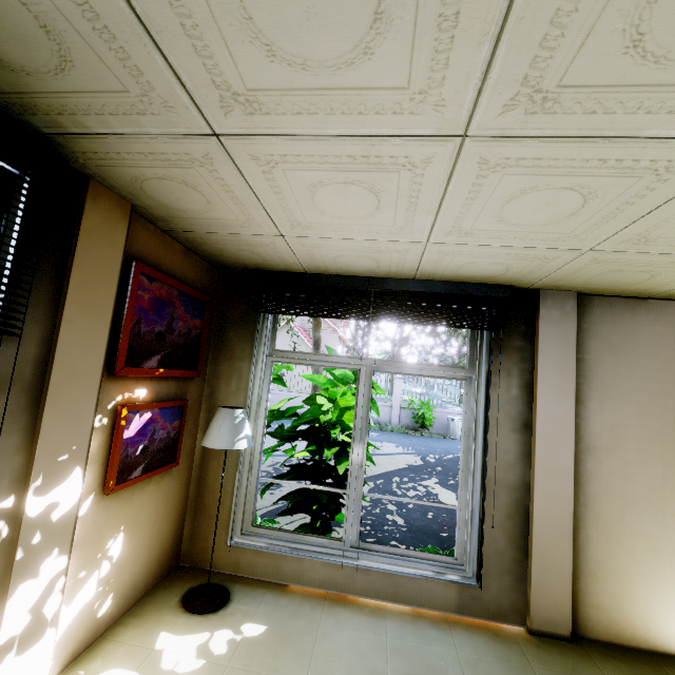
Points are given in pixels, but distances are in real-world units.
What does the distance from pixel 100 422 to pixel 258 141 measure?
6.19 ft

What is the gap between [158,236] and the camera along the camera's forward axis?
97.3 inches

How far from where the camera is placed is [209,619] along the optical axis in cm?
248

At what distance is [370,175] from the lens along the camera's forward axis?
5.20ft

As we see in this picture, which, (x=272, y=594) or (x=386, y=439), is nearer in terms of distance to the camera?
(x=272, y=594)

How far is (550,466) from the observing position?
279 centimetres

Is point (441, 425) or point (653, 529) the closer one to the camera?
point (653, 529)

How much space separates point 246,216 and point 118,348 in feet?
3.78

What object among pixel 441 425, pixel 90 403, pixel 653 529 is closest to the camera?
pixel 90 403

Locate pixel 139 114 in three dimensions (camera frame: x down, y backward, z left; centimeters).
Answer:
(-88, -134, 78)

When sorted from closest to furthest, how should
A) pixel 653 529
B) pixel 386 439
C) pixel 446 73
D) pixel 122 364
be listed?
pixel 446 73 < pixel 122 364 < pixel 653 529 < pixel 386 439

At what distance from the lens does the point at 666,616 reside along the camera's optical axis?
8.60ft

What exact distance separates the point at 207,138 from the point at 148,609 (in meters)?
3.20

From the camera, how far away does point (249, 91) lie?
1.17 m

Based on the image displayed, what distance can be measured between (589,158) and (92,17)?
5.73 feet

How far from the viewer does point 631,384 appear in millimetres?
2857

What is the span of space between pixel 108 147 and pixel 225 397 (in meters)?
2.24

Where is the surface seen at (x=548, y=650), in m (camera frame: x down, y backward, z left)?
(2.33, -2.52, -1.58)

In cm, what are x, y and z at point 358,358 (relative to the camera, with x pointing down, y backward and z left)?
(20, -320, -20)

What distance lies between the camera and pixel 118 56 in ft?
3.56

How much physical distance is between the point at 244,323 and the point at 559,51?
293cm

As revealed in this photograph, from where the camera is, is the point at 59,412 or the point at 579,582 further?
the point at 579,582

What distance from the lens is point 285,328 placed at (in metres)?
29.6
